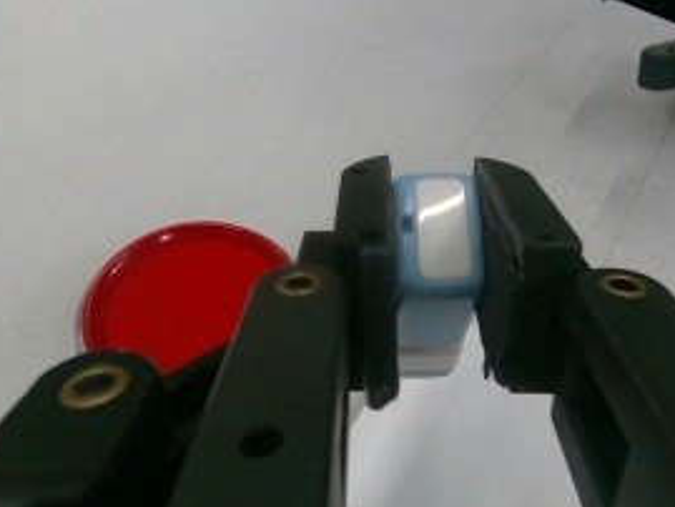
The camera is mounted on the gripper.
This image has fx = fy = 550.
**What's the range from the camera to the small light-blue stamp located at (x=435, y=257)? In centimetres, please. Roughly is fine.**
I'd say 10 centimetres.

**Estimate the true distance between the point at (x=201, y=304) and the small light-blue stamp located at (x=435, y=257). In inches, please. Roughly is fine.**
The distance is about 5 inches.

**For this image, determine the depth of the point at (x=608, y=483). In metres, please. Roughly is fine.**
It's roughly 0.07 metres from the lens.

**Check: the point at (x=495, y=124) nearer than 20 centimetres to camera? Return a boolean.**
False

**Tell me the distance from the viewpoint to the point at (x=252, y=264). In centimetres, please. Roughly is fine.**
Around 21 centimetres.

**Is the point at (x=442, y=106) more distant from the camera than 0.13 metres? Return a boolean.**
True

